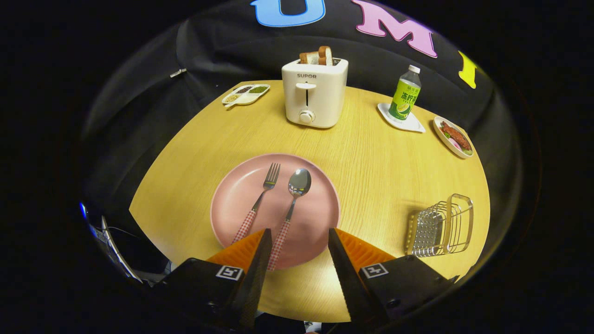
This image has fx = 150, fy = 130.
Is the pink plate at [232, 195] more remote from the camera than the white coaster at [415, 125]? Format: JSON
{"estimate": false}
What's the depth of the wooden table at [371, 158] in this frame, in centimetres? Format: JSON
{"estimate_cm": 28.2}
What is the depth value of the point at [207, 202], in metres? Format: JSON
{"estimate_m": 0.241}
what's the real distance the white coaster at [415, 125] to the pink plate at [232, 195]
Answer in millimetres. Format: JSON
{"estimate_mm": 516}
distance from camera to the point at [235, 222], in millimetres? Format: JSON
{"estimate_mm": 213}
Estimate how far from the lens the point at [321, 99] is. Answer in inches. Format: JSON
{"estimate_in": 10.3}
